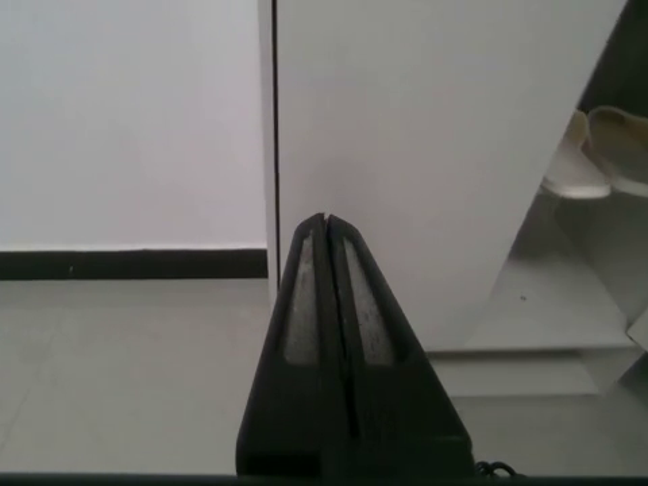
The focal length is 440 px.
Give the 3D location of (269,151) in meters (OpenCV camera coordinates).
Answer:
(-0.046, -0.074, 0.362)

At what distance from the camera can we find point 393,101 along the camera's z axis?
356 mm

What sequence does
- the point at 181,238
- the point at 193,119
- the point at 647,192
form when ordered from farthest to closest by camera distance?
1. the point at 181,238
2. the point at 193,119
3. the point at 647,192

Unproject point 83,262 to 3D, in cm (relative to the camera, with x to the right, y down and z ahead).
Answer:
(-44.6, 3.6, 78.3)

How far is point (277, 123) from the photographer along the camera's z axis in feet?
1.162

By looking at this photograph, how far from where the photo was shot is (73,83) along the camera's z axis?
0.590 meters

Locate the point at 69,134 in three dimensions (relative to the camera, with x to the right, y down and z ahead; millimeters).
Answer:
(-382, -163, 636)

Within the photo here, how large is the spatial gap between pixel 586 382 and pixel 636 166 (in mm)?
370

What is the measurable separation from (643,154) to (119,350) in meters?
0.789

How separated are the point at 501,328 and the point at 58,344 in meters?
0.702

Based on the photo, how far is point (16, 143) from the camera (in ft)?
2.093

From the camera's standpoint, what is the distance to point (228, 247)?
799mm

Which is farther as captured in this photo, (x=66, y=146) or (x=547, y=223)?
(x=547, y=223)

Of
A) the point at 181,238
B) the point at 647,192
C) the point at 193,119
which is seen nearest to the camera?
the point at 647,192

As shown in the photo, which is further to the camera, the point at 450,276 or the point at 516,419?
the point at 516,419

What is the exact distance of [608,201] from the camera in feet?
2.233

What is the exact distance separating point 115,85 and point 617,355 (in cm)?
81.3

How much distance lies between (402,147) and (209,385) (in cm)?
49.4

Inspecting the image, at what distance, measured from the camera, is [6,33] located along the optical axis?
0.542 metres

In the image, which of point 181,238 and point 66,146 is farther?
point 181,238

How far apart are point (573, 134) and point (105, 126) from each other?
63.0 cm

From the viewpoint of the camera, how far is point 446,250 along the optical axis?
1.552 feet

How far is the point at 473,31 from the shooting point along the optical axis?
32.8 cm
